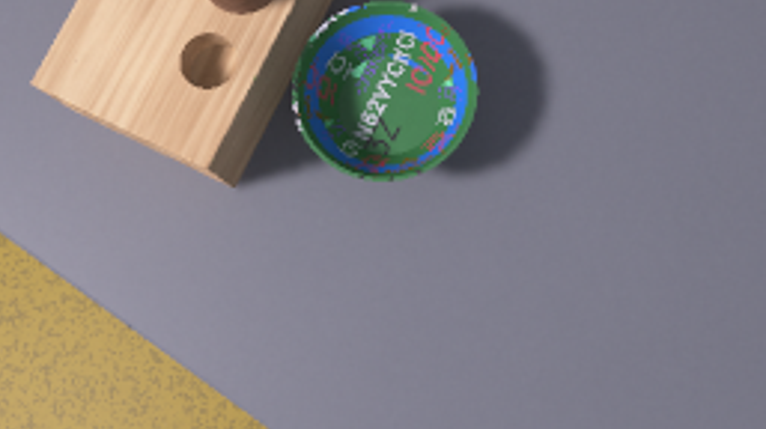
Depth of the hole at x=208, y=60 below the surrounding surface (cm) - 1.9 centimeters
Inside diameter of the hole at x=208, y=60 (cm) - 2.6 centimeters
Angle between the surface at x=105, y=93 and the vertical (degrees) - 90°
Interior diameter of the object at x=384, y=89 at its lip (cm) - 8.2 centimeters
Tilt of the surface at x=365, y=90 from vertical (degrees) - 90°
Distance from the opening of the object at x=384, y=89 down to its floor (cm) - 3.0 centimeters
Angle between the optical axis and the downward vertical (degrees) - 9°
